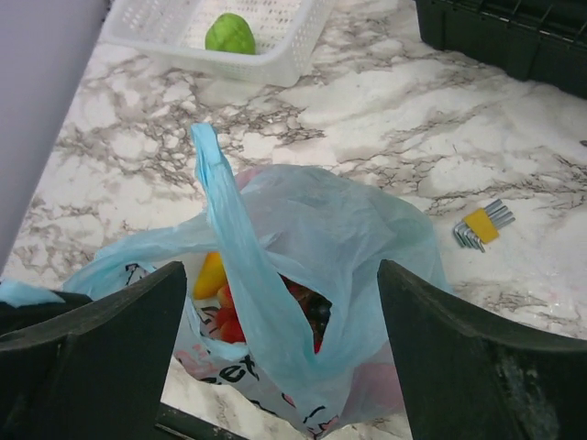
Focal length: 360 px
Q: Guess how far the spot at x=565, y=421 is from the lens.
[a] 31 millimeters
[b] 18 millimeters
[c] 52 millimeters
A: c
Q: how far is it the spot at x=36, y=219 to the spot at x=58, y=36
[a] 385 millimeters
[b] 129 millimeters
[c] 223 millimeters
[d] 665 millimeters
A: a
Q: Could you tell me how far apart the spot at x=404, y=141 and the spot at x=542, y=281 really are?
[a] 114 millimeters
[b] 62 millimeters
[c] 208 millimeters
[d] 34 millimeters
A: c
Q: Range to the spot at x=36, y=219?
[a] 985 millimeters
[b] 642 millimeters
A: b
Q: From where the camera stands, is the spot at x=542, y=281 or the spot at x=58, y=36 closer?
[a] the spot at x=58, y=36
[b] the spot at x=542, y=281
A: b
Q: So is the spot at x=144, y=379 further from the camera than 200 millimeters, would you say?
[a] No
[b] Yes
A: a
